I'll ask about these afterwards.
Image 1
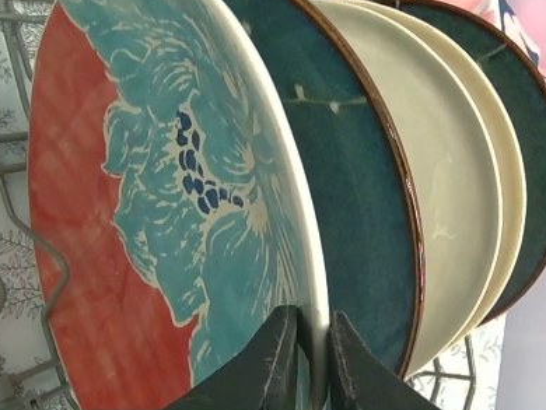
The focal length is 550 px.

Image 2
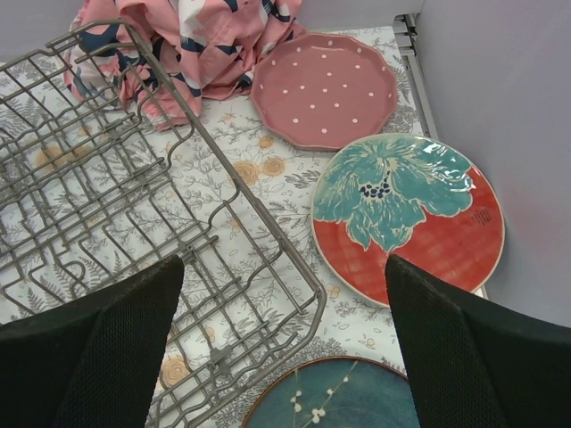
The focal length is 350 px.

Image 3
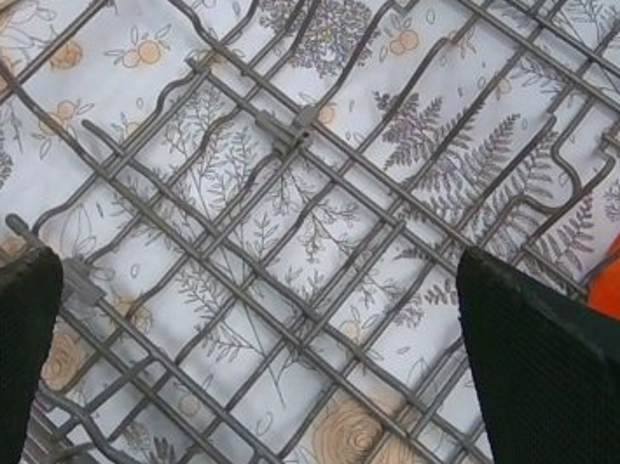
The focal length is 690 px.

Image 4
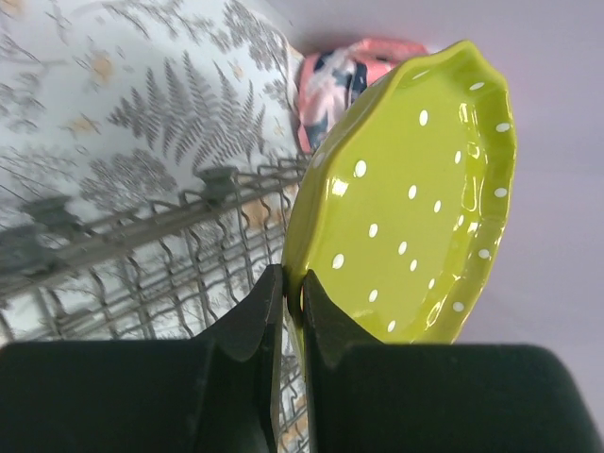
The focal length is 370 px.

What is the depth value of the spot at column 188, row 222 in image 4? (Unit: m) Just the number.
0.326
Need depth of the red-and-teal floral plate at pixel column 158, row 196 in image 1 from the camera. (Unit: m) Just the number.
0.218
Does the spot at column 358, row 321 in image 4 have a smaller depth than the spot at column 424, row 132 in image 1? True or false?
True.
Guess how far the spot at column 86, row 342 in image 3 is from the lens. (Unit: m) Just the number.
0.304
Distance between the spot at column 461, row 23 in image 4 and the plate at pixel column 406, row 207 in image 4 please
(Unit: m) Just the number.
0.248
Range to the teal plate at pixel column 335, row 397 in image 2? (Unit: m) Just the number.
0.343
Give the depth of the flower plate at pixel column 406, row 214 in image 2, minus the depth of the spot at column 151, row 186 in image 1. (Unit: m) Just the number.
0.192
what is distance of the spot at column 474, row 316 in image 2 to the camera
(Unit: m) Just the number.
0.081
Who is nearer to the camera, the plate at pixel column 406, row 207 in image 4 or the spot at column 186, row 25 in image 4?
plate at pixel column 406, row 207 in image 4
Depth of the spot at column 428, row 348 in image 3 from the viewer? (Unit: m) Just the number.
0.310
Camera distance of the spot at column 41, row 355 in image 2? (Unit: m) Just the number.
0.064
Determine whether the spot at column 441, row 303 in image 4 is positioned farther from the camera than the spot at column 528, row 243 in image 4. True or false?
False.
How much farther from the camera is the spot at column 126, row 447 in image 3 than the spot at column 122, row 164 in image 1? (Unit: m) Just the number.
0.062
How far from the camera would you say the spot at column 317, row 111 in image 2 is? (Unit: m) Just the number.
0.469
